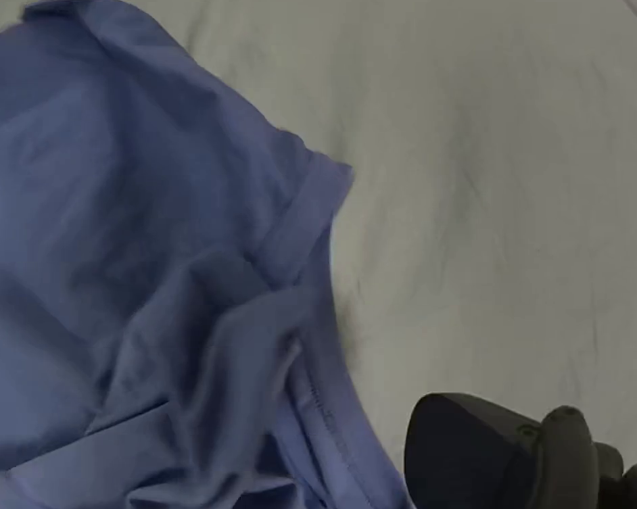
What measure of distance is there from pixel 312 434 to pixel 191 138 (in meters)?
0.156

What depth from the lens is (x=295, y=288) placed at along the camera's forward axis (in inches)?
6.53

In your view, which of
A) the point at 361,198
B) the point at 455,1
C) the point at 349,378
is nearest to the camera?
the point at 349,378

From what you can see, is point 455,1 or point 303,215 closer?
point 303,215

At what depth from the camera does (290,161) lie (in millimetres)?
181

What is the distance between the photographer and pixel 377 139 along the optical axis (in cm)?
18.8

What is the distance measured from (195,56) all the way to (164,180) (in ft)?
0.271

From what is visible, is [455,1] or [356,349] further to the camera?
[455,1]

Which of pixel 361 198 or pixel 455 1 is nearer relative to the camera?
pixel 361 198

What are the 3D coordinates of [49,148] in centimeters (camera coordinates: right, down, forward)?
(-15.6, -6.3, 17.9)

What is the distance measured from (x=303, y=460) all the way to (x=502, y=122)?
7.52 inches

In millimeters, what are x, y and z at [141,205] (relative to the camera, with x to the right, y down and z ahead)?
(-89, -25, 180)

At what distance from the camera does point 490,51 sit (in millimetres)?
204

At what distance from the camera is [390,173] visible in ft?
0.604

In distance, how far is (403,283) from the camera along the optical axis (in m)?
0.173

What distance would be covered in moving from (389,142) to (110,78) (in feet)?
0.538

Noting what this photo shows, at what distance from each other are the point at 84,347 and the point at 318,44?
0.703 feet

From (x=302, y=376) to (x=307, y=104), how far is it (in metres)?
0.133

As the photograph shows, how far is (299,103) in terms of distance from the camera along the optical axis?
19.2 centimetres

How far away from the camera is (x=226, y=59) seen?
0.199 meters

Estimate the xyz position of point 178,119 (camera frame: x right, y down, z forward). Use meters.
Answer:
(-0.073, -0.073, 0.189)

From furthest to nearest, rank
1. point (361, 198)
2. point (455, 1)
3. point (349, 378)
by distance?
point (455, 1) → point (361, 198) → point (349, 378)

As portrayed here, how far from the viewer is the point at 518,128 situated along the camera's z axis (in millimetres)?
192
